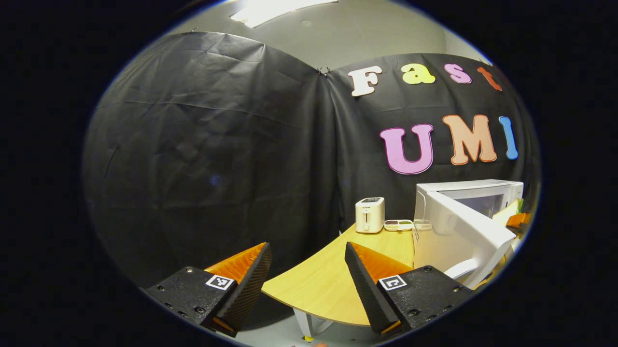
Give me the range from the camera to point (x=313, y=65). Reply in plain English.

Maybe 1.11 m.

How far is point (x=187, y=166) from where the picture was taken? Reply in plain English.

0.34 m from the camera.

Find the distance between point (x=311, y=118) and point (x=329, y=94). Reply in plain English.

About 0.45 m, straight-line.

is point (x=389, y=180) nearer to camera compared to point (x=329, y=94)

Yes.

Checking: how far is point (x=286, y=93) from my camera right now? Reply in plain English.

Depth: 0.68 m.

Under 2 m from the camera, point (x=311, y=118)?

Yes.

Is the gap between the camera and point (x=369, y=74) smaller than 0.51 m?

No.

